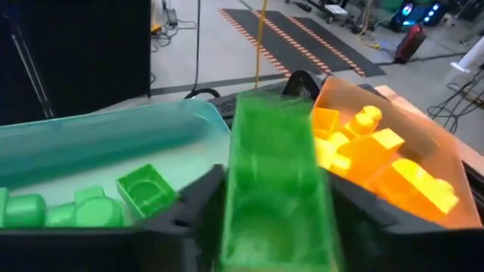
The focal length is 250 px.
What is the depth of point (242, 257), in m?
0.070
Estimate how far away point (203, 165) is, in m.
0.268
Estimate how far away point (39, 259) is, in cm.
3.6
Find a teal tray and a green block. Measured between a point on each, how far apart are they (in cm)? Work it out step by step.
Teal tray: at (66, 155), depth ~ 20.9 cm
Green block: at (280, 238), depth ~ 7.4 cm
Gap in the image plane ~ 16.5 cm
Depth gap = 20.9 - 7.4 = 13.5 cm
Straight-line distance = sqrt(gap in the image plane**2 + depth gap**2) = sqrt(16.5**2 + 13.5**2) = 21.3 cm
